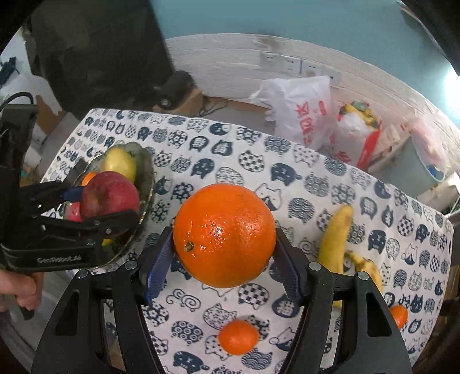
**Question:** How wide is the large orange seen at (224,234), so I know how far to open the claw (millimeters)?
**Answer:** 58

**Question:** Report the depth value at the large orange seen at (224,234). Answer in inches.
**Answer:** 3.2

